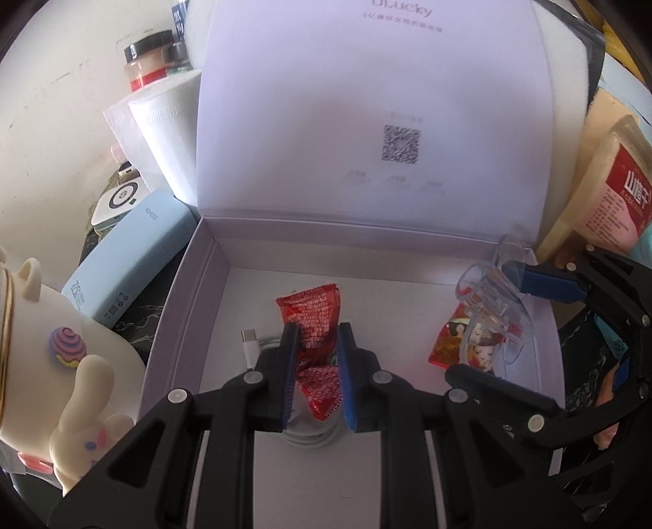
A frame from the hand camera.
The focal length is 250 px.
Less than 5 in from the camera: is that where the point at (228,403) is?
Yes

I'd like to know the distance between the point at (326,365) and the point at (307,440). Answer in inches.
2.0

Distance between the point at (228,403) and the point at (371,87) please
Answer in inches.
5.7

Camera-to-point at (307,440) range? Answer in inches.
4.5

